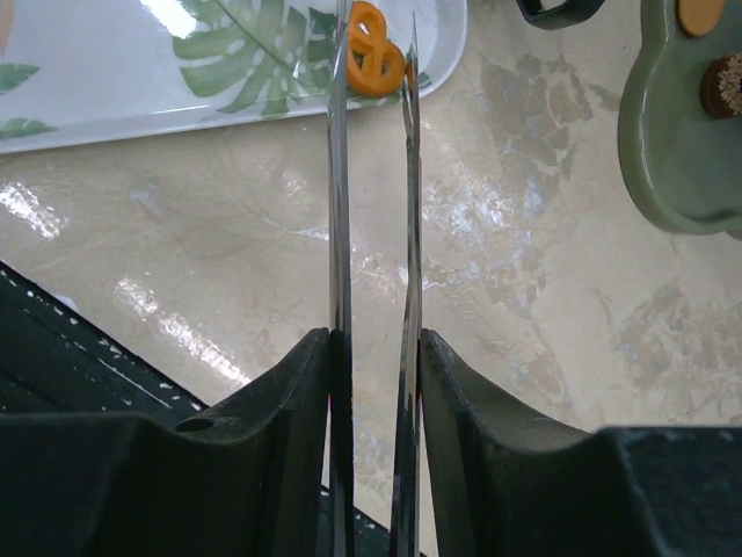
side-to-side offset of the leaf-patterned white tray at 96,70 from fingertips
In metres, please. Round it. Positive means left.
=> 0.13
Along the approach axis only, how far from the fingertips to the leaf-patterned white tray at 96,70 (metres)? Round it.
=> 0.13
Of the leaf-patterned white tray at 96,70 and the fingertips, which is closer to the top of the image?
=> the leaf-patterned white tray at 96,70
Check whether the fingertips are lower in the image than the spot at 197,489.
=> no
